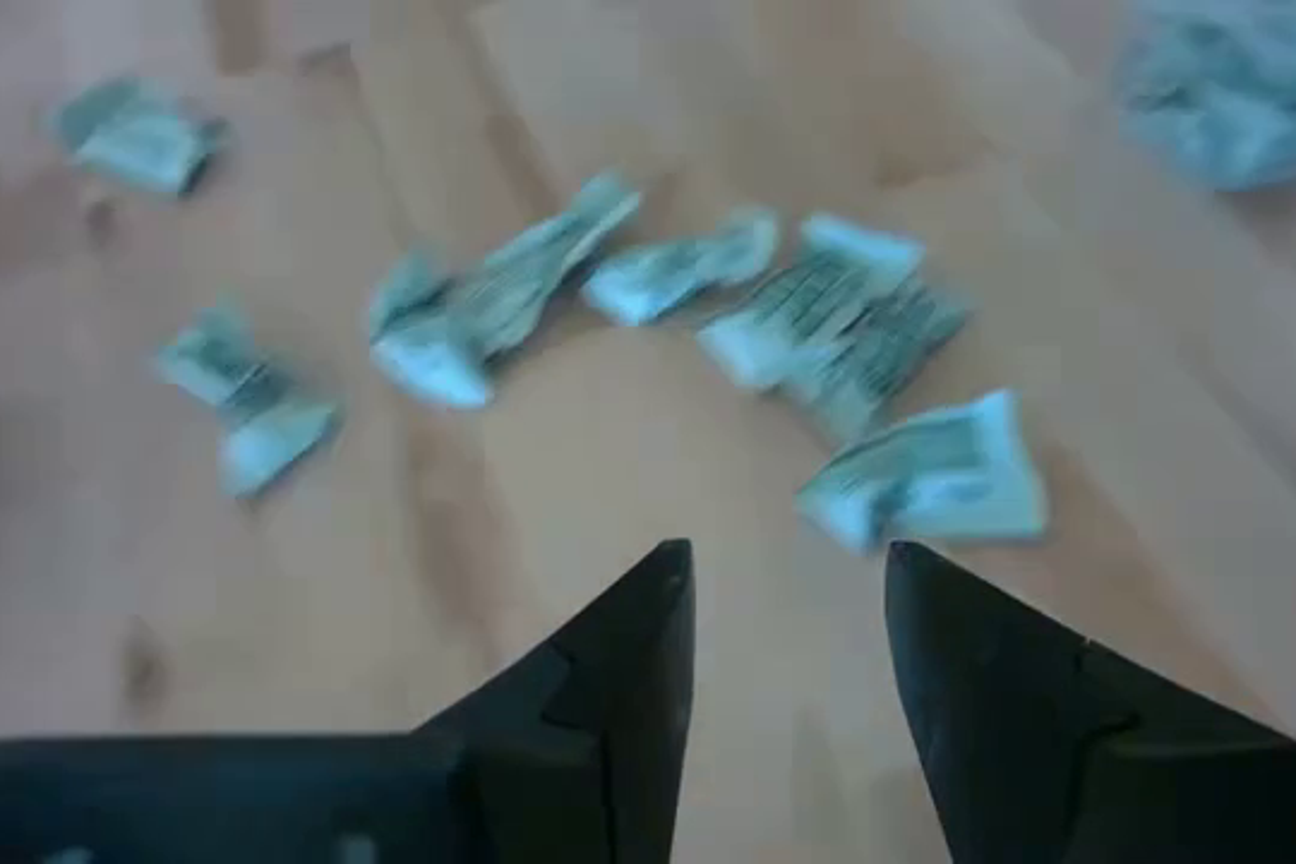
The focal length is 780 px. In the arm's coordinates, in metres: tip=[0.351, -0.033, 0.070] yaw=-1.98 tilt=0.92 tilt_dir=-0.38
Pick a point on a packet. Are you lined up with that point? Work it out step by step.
Packet: pixel (649, 279)
Going straight down, the gripper lands at: (785, 696)
Gap right in the picture ~ -0.032 m
Gap up in the picture ~ 0.103 m
Picture right, in the arm's axes = (cos(yaw), sin(yaw)) = (cos(-1.98), sin(-1.98)) = (-0.398, -0.917)
Picture up, in the arm's axes = (-sin(yaw), cos(yaw)) = (0.917, -0.398)
Move = gap right * picture right + gap up * picture up = -0.032 * (-0.398, -0.917) + 0.103 * (0.917, -0.398) = (0.107, -0.012) m
Goal = tip + move = (0.351, -0.033) + (0.107, -0.012) = (0.458, -0.045) m
Length of the move = sqrt(0.107**2 + (-0.012)**2) = 0.108 m
Lined up (within 0.02 m)? 0.108 >= 0.02, so no
